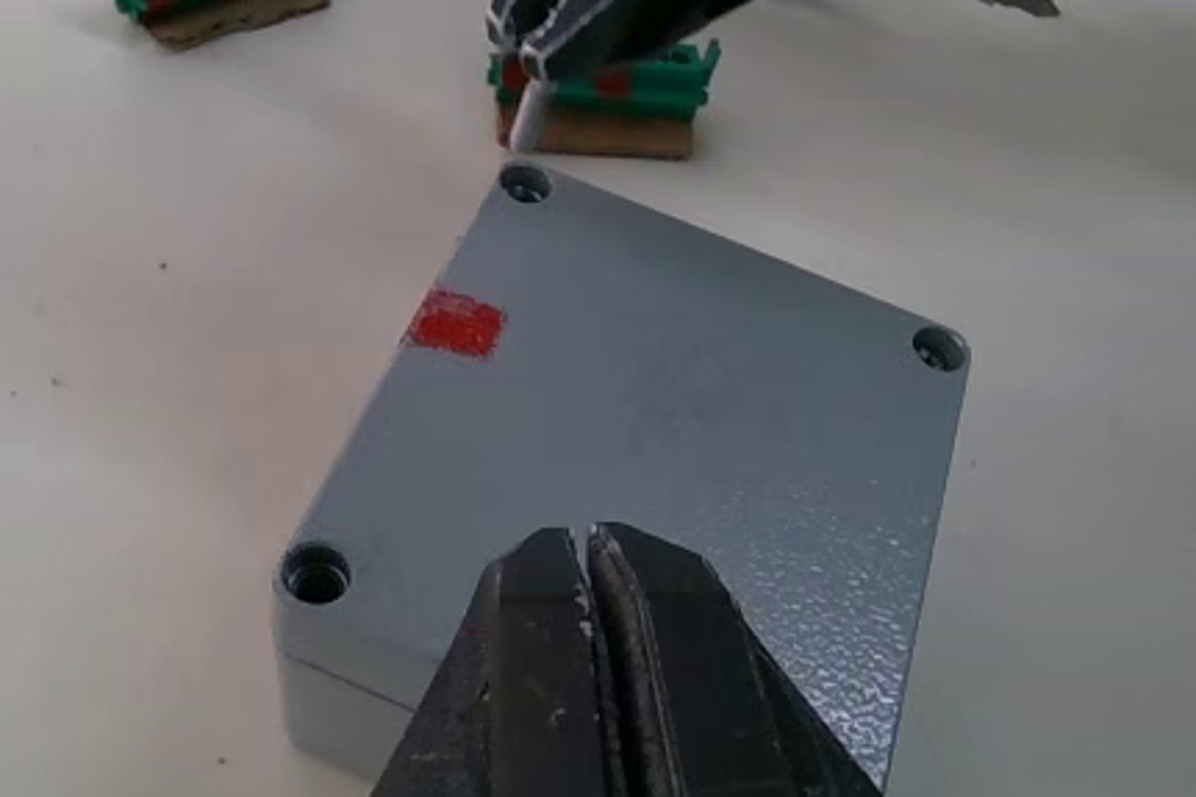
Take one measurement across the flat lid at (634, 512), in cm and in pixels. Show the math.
Real span ≈ 7.5 cm
Edges: (340, 453), (928, 571)
Span in the image = sqrt((928 - 340)^2 + (571 - 453)^2) = 600 px
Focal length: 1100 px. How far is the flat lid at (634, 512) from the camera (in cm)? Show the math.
Depth = focal length * real span / span in the image = 1100 * 7.5 / 600 = 13.8 cm
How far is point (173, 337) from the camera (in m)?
0.204
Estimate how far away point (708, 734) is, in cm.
6.5
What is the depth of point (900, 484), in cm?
14.2
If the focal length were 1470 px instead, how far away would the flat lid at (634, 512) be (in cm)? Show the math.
Depth = focal length * real span / span in the image = 1470 * 7.5 / 600 = 18.4 cm
